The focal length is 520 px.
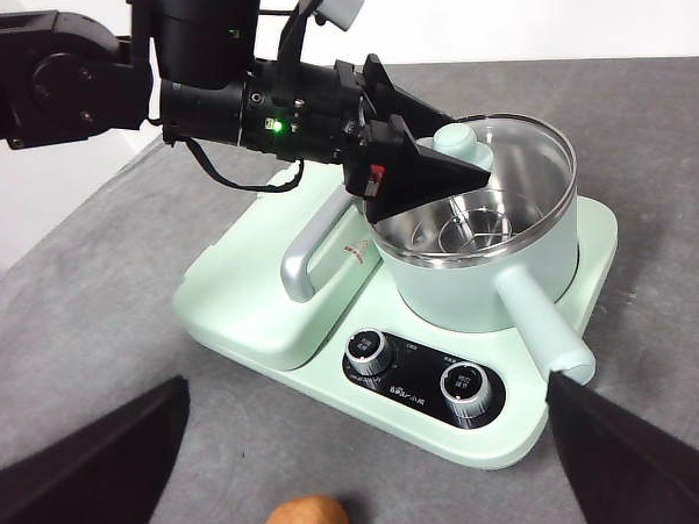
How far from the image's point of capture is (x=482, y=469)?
1.271ft

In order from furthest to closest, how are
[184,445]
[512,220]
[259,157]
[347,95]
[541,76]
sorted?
[259,157] → [541,76] → [184,445] → [512,220] → [347,95]

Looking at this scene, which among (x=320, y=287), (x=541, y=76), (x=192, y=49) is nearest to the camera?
(x=192, y=49)

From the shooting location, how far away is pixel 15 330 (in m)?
0.73

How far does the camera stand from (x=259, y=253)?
50.6 centimetres

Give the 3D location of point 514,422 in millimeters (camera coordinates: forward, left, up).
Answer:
(346, -110, -107)

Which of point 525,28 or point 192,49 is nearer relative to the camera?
point 192,49

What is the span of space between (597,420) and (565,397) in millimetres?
13

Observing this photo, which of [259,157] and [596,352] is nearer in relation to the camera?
[596,352]

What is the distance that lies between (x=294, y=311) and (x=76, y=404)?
314 mm

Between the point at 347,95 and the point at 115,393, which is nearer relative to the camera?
the point at 347,95

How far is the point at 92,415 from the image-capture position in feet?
1.86

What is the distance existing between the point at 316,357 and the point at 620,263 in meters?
0.28

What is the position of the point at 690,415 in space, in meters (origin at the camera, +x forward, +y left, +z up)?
(0.361, -0.239, -0.108)

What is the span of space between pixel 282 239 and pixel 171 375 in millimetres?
198

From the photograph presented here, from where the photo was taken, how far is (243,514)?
1.419 ft

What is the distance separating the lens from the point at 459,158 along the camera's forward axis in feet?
1.15

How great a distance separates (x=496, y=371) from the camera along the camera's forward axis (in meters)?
0.38

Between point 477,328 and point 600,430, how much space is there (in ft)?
1.00

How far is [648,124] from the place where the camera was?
56.7 cm

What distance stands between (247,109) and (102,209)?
2.185 feet

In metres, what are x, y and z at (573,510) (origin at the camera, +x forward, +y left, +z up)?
(0.348, -0.151, -0.167)

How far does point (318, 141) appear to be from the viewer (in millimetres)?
316
